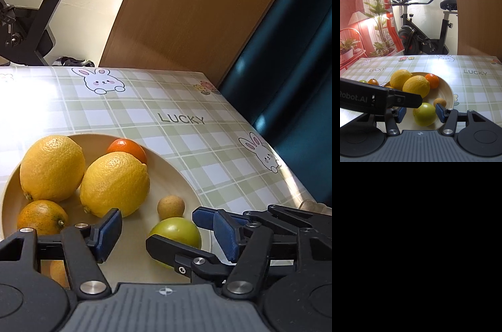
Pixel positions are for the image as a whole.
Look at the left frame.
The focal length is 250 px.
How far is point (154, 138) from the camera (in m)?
0.341
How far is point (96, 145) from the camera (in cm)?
26.0
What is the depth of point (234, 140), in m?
0.429
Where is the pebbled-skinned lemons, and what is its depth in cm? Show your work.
Location: (115, 185)
Edge pixels: (81, 184), (149, 184)
Size in pixels = 149 − 81 = 68 px
Actual size ≈ 5.8 cm
Depth = focal length × actual size ÷ size in pixels = 250 × 5.8 ÷ 68 = 21.3 cm
